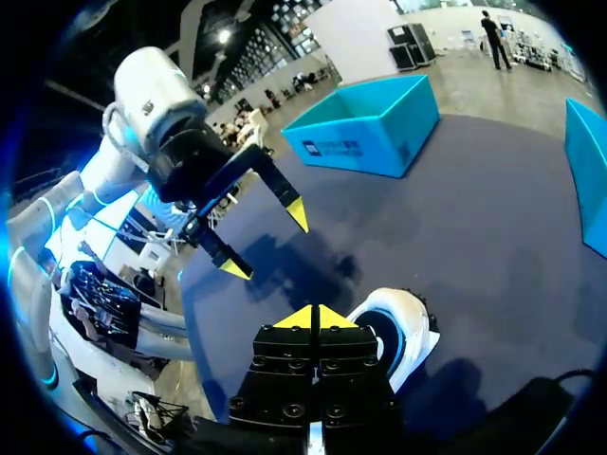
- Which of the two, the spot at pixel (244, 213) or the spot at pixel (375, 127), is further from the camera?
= spot at pixel (244, 213)
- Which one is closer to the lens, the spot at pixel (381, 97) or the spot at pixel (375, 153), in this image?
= spot at pixel (375, 153)
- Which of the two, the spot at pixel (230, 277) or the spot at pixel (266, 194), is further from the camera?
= spot at pixel (266, 194)
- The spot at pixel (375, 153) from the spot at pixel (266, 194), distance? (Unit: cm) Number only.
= 40.9
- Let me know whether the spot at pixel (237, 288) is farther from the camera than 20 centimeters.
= Yes
